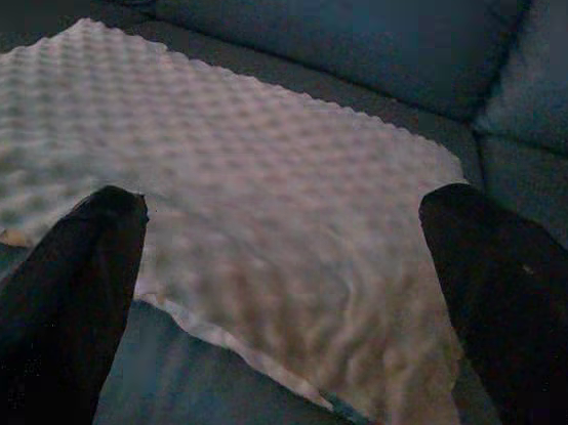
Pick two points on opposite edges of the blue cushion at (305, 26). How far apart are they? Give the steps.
True size ≈ 47.0 cm
Edges: (184, 26), (515, 26)
Size in pixels = 515 - 184 = 331 px
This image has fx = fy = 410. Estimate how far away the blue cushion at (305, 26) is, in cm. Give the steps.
Depth = focal length × true size / size in pixels = 410 × 47.0 / 331 = 58.2 cm
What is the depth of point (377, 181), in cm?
30.2
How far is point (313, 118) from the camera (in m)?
0.364
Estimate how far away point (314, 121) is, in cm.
36.1
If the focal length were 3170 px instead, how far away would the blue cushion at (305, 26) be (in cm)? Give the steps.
Depth = focal length × true size / size in pixels = 3170 × 47.0 / 331 = 450.1 cm
